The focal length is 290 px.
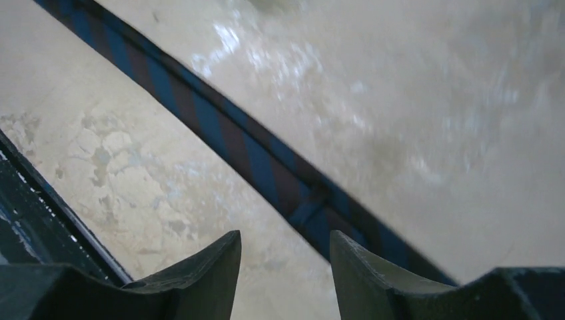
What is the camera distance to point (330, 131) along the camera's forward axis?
0.838 feet

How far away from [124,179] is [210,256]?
281 mm

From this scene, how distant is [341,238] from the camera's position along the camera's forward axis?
12.5 centimetres

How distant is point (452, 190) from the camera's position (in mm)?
230

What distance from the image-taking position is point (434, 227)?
0.236 m

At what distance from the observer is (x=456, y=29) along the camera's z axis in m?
0.220

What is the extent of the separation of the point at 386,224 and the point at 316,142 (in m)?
0.094

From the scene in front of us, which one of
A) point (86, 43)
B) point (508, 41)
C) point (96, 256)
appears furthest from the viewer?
point (96, 256)

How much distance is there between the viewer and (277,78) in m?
0.266

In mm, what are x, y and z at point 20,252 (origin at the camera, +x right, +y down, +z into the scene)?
(-358, 119, 383)

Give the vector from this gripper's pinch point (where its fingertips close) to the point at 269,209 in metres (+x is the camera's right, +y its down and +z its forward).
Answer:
(-0.015, 0.008, 0.134)

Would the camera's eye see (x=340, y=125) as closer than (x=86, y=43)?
Yes

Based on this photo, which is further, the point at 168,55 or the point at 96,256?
the point at 96,256

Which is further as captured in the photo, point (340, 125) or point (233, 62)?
point (233, 62)

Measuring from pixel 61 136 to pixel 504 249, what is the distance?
480 millimetres

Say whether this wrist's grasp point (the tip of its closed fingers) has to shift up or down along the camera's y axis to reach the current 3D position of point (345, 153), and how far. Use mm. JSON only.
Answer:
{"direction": "up", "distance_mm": 45}

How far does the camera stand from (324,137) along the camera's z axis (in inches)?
10.14

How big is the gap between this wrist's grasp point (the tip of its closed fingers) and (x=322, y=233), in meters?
0.117

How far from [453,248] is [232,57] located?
25.9cm

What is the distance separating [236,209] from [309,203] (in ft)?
0.262

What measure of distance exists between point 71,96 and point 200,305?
0.379 m

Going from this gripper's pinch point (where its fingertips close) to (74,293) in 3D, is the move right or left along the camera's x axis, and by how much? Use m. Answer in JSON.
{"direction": "left", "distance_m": 0.024}

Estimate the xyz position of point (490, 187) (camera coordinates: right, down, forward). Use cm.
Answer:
(15.7, 1.8, 22.2)

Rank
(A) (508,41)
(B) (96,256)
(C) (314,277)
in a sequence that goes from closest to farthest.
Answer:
(A) (508,41)
(C) (314,277)
(B) (96,256)

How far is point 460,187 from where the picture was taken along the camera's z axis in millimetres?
228

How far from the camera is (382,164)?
245 millimetres

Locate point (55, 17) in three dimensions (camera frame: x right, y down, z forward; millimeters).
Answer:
(-271, -170, 334)
